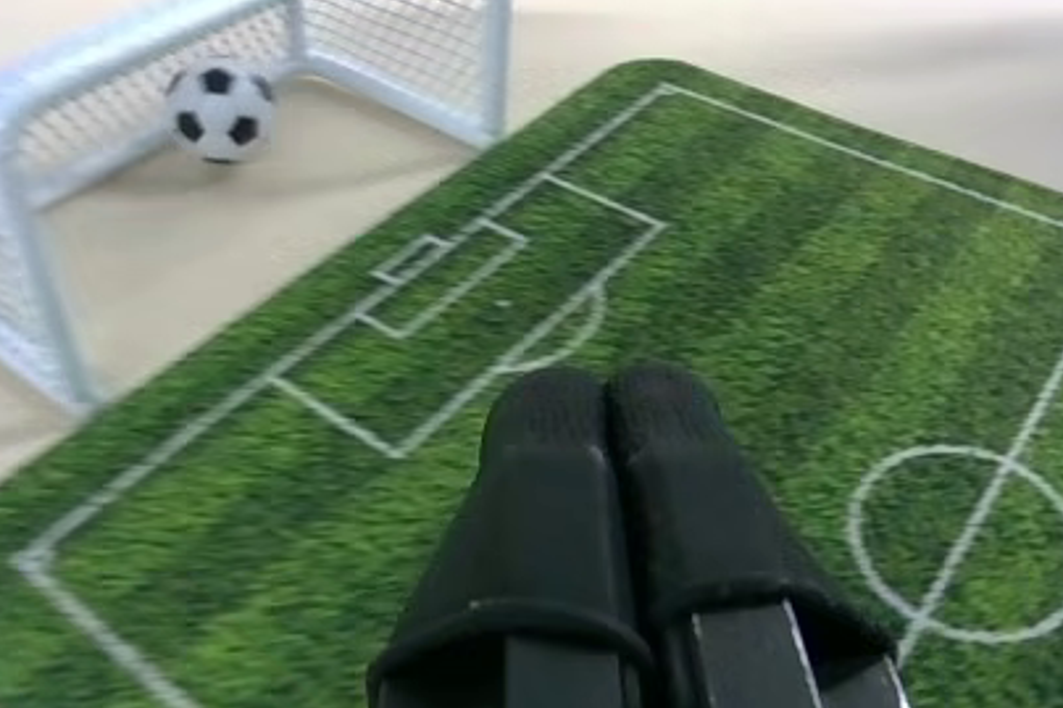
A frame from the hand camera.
the soccer ball width estimate (mm): 22
sensor-to-soccer ball distance (mm): 221
